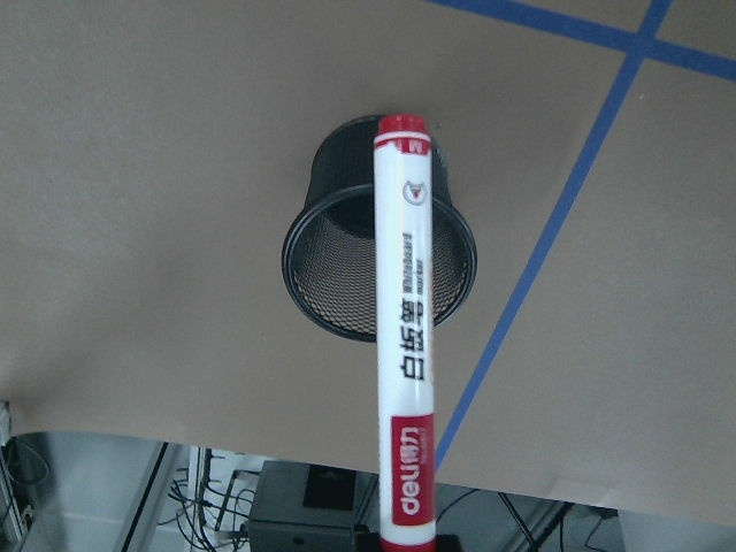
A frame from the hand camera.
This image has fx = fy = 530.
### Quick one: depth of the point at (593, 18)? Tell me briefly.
Around 0.281 m.

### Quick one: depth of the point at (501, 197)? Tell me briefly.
Around 0.347 m.

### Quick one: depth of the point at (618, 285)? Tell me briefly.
Around 0.395 m.

